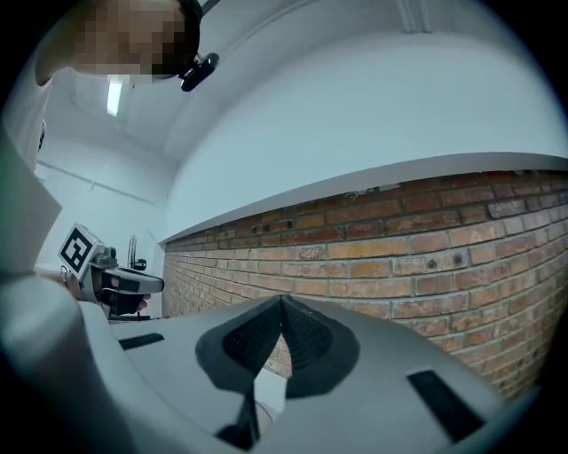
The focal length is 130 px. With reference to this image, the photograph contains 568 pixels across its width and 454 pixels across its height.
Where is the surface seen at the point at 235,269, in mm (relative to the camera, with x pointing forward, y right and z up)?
(644, -244, -202)

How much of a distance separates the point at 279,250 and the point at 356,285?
0.982 feet

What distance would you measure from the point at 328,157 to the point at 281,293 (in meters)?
0.471

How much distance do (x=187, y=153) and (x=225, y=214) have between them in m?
2.264

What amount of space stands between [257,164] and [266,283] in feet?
1.577

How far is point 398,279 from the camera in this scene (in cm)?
28.1

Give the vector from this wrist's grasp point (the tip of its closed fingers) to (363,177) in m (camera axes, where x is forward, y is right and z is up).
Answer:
(0.191, 0.208, 0.183)

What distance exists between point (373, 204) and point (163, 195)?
9.544 feet

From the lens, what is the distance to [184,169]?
1.545 metres

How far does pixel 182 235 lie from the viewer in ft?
3.541

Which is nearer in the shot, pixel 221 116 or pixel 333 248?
pixel 333 248

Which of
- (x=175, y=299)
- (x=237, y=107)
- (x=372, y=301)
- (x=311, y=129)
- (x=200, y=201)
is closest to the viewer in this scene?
(x=372, y=301)

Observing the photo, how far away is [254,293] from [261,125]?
823mm

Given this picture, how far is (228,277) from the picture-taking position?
2.176 ft

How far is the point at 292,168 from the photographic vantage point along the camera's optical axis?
39.3 cm

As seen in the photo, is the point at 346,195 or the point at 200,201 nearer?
the point at 346,195

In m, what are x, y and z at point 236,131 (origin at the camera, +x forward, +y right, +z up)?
(0.768, -0.321, 0.664)

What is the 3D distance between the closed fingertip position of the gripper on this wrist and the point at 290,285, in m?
0.382

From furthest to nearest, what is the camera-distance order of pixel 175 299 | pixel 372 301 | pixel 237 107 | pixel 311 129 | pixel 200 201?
pixel 175 299, pixel 237 107, pixel 200 201, pixel 311 129, pixel 372 301

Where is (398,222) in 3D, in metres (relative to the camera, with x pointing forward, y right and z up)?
(0.313, 0.323, 0.020)

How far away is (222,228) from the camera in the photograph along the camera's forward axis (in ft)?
2.639

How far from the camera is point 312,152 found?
0.363 m

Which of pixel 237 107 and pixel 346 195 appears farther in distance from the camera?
pixel 237 107

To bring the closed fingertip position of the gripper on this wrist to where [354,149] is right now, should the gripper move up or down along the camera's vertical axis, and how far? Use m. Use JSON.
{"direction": "up", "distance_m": 0.258}

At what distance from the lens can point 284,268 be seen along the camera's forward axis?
0.489 meters

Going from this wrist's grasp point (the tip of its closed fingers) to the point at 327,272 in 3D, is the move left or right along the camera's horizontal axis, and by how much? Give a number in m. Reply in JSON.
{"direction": "right", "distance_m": 0.142}

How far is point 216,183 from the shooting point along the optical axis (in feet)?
2.255
